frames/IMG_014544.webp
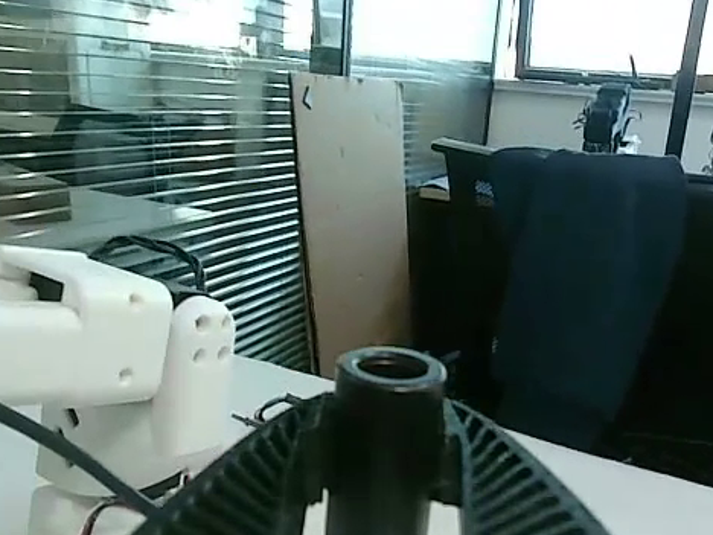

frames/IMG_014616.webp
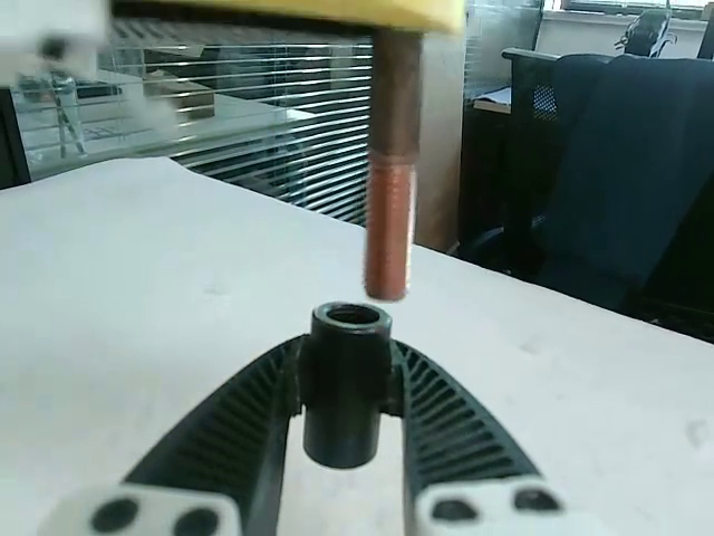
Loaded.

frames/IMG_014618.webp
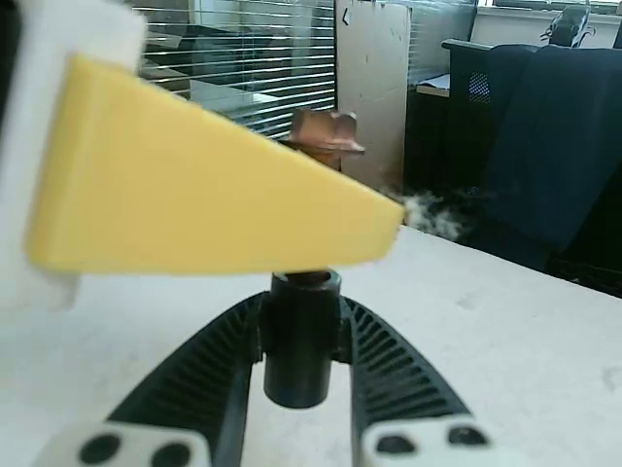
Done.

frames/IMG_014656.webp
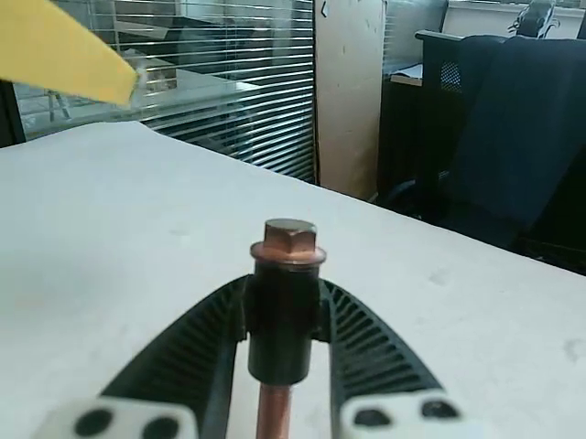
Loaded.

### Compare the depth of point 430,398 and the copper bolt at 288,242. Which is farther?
the copper bolt at 288,242

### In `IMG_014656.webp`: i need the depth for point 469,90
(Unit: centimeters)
61 centimeters

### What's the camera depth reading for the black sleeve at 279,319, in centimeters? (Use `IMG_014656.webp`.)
12 centimeters

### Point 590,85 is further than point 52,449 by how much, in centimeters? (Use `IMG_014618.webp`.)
45 centimeters

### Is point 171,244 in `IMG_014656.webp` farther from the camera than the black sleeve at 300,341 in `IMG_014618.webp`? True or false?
true

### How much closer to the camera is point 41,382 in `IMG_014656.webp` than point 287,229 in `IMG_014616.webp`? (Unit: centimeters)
28 centimeters

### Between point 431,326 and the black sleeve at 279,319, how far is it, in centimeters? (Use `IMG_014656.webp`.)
24 centimeters

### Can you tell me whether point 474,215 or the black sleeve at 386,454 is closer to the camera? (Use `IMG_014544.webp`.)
the black sleeve at 386,454

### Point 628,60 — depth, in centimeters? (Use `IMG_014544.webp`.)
271 centimeters

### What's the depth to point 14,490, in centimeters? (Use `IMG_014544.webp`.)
41 centimeters

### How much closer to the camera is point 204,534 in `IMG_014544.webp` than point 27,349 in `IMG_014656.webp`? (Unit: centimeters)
18 centimeters

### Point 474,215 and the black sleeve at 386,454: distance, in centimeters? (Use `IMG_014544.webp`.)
68 centimeters

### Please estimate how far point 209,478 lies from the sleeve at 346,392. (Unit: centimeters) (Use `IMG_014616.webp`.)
5 centimeters

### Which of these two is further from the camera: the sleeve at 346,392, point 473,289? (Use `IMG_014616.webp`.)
point 473,289

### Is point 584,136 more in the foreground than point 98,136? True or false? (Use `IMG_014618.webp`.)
false

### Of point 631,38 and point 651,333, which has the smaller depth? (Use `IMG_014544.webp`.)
point 651,333

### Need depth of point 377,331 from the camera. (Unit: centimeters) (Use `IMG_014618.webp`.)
11 centimeters

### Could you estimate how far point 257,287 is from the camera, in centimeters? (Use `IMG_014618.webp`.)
37 centimeters

